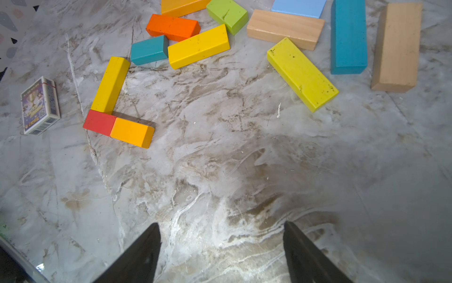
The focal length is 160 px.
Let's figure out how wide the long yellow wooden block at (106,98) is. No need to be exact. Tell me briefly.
32 mm, roughly.

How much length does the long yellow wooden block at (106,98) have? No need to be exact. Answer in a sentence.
I'd put the long yellow wooden block at (106,98) at 90 mm.

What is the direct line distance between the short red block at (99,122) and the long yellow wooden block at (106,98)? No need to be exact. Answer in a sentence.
They're about 37 mm apart.

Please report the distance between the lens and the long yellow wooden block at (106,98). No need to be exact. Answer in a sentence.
It's roughly 251 mm from the lens.

